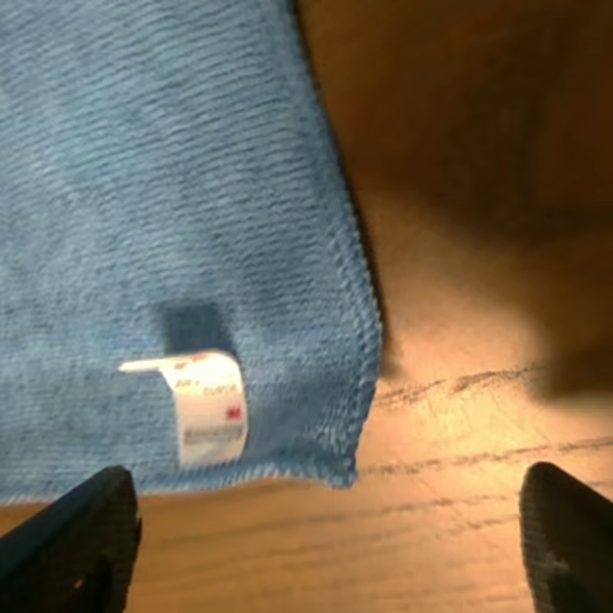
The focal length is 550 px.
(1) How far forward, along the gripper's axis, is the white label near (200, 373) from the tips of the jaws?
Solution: approximately 4.0 centimeters
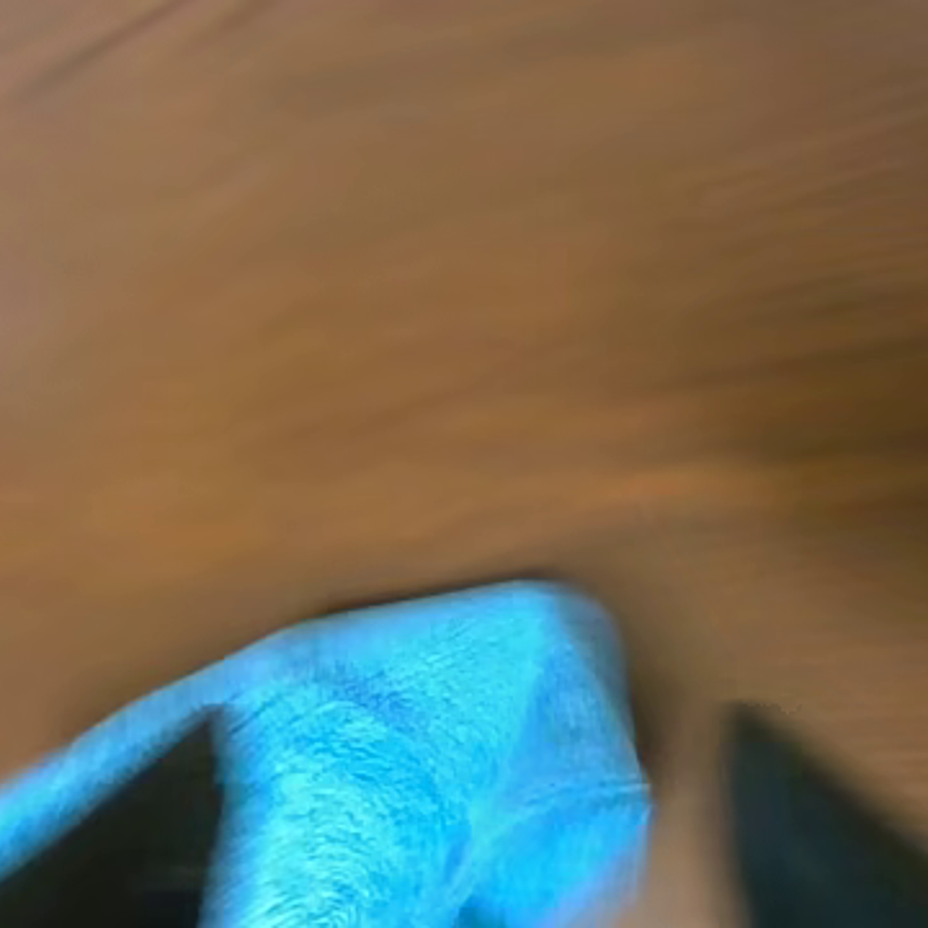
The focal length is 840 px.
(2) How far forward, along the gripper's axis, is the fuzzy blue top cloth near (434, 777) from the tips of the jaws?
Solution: approximately 11.3 centimeters
